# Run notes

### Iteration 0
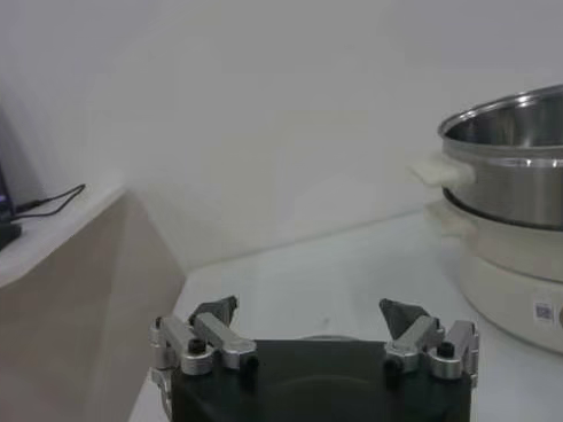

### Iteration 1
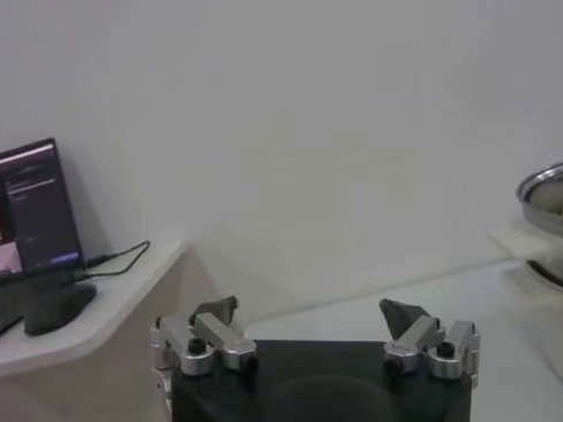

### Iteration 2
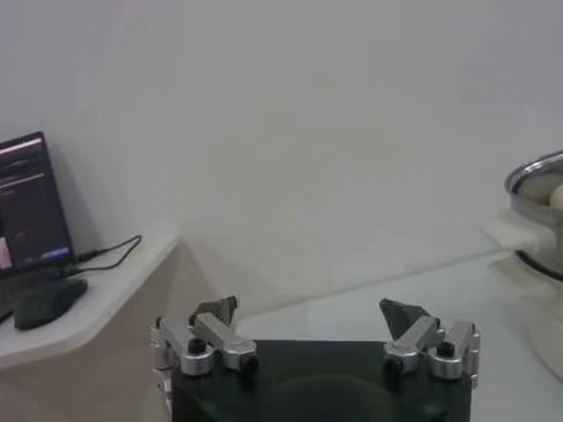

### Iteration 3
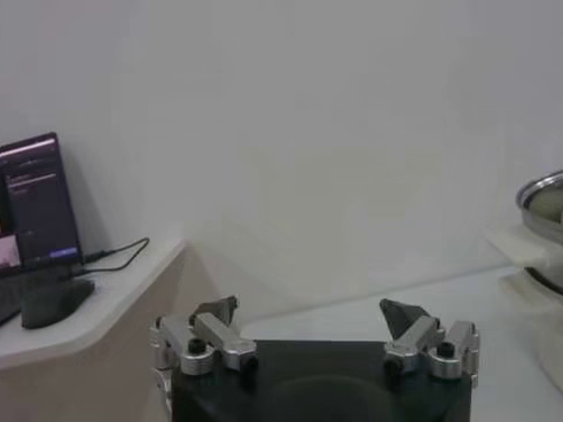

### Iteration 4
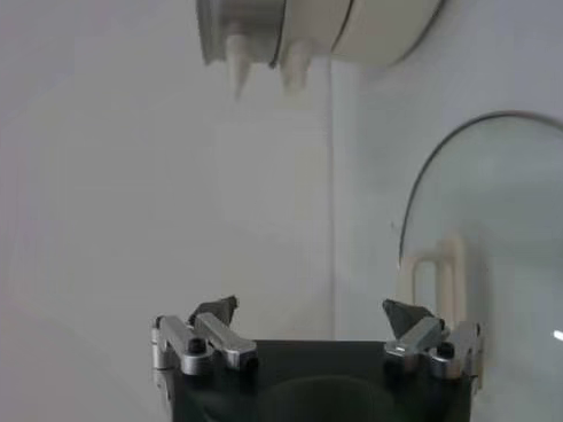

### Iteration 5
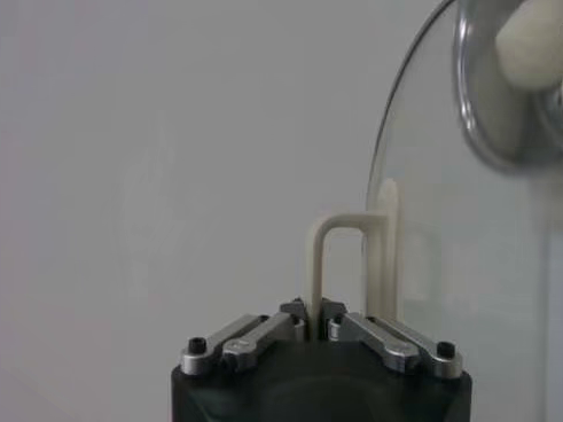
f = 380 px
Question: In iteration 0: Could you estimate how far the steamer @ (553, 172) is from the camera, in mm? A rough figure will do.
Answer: 300

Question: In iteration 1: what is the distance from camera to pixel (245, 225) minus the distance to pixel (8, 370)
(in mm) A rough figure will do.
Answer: 292

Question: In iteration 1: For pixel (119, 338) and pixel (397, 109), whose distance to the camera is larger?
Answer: pixel (119, 338)

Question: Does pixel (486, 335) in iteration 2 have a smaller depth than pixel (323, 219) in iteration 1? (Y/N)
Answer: Y

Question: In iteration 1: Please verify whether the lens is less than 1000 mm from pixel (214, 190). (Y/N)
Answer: Y

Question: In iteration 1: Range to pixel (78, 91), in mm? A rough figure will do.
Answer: 690

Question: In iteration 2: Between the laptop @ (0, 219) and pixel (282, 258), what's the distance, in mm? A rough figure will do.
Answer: 525

